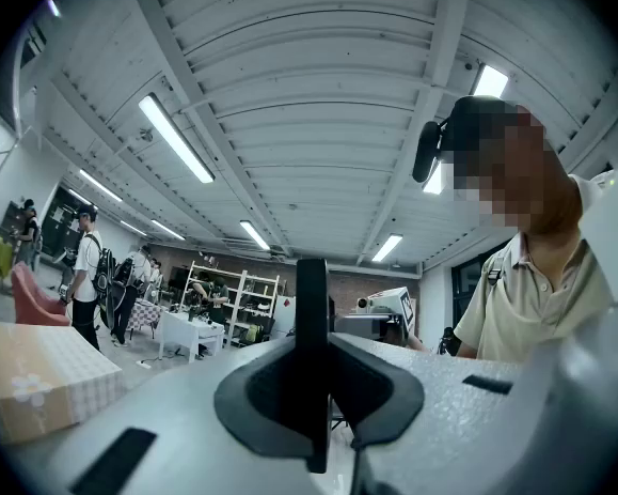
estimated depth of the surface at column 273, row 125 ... 1.47 metres.
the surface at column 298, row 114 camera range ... 1.33 metres.
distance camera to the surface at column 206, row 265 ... 4.78 metres.
